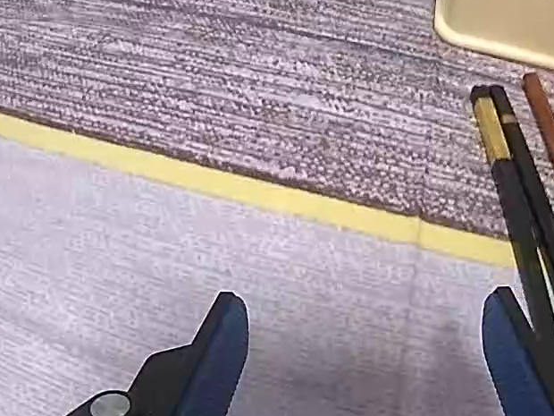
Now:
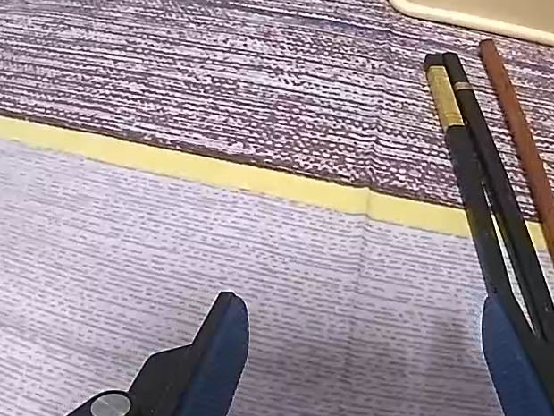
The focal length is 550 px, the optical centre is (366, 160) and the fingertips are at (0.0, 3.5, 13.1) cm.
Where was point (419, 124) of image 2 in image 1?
[466, 155]
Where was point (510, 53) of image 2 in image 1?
[553, 87]
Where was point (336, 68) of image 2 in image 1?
[385, 96]
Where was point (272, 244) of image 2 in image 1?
[325, 270]
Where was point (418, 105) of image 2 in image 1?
[465, 136]
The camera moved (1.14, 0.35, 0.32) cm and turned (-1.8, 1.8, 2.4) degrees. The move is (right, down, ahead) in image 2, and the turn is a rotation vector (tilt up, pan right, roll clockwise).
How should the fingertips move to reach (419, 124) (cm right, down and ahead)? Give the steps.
Same point in image 1: (466, 155)
Lens distortion: small
Without the rotation = (466, 155) rotated by (1.8, -1.8, -2.4) degrees = (448, 134)
Shift in x = 448 - 419 = 29 px
Pixels from centre = 448 - 366 = 82 px
Depth = (focal length * move right - pixels from centre * move ahead) / shift = (550 * 1.14 - 82 * 0.32) / 29 = (627 - 26.24) / 29 = 600.76 / 29 = 20.7 cm
Right of the camera = (x - centre x) * depth / focal length = (419 - 366) * 20.7 / 550 = 2.0 cm
Down from the camera = (y - centre y) * depth / focal length = (124 - 160) * 20.7 / 550 = -1.4 cm
Offset = (right, down, depth) - fingertips = (2.0, -1.4, 20.7) - (0.0, 3.5, 13.1) = (2.0, -4.9, 7.6) cm
Is that point where the fingertips would close? no
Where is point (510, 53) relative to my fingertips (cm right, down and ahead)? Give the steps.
Same point in image 1: (553, 87)
Lens distortion: too large to triangulate
Estimated depth ~ 23.9 cm
Right of the camera ~ 6.5 cm
Down from the camera ~ -4.9 cm
Offset = (right, down, depth) - fingertips = (6.5, -4.9, 23.9) - (0.0, 3.5, 13.1) = (6.5, -8.4, 10.8) cm
Is that point where the fingertips would close? no
